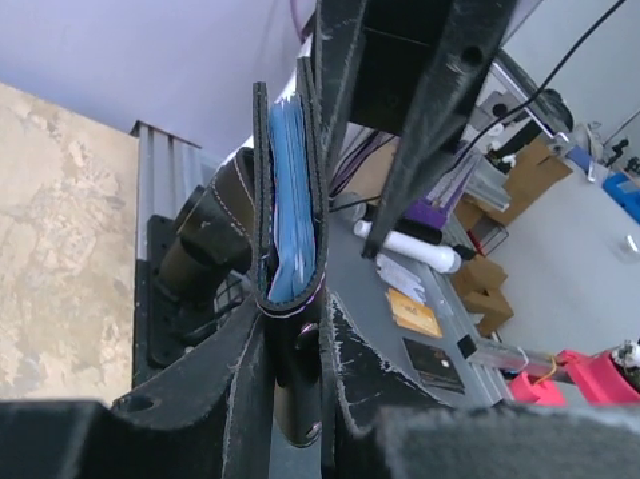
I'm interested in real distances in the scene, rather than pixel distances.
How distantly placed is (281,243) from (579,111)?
3.16m

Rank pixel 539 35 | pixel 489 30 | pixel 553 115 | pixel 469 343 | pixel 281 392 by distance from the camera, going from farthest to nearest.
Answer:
1. pixel 539 35
2. pixel 469 343
3. pixel 553 115
4. pixel 489 30
5. pixel 281 392

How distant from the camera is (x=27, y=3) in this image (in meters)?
0.58

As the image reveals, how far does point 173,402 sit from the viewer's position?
7.5 centimetres

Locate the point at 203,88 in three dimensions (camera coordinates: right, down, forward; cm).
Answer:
(-16.1, -20.9, 71.3)

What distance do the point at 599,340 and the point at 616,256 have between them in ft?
1.36

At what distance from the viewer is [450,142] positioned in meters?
0.21

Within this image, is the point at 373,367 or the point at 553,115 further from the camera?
the point at 553,115

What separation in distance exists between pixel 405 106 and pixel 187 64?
52.8cm

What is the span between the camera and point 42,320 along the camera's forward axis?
43.1cm

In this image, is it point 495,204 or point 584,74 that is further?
point 584,74

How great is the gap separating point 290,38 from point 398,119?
510 millimetres

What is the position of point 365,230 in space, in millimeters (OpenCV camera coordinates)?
(75, -16, 863)

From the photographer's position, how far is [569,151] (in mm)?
2828

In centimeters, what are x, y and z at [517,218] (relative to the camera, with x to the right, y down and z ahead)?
(113.8, -12.4, 297.5)

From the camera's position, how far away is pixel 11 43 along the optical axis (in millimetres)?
606

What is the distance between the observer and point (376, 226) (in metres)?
0.19

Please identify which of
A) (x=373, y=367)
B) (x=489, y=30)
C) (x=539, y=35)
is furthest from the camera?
(x=539, y=35)

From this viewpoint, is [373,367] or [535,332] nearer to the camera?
[373,367]

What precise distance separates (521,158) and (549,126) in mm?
2273

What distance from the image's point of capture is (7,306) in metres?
0.42

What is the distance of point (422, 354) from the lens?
0.72m

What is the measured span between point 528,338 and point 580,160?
99.9cm
